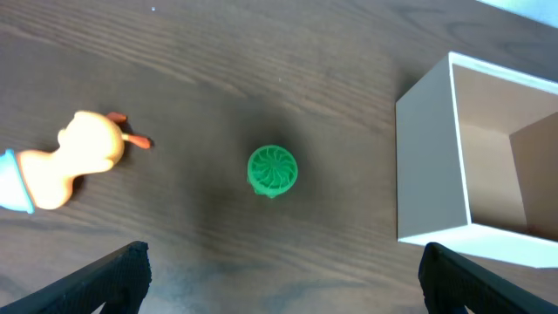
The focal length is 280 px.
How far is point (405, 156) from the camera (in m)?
0.337
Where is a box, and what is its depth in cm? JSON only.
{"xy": [477, 116], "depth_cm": 37.6}
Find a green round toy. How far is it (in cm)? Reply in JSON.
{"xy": [272, 162], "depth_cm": 28.9}
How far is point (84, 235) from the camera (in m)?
0.253
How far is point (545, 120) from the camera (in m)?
0.355
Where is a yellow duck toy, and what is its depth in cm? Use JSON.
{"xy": [39, 173], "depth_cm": 23.0}
